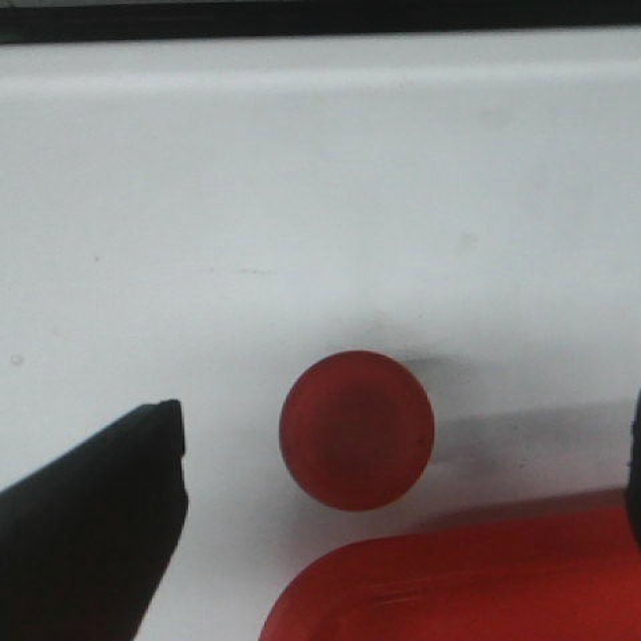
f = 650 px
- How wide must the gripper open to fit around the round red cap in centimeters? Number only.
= 3.9
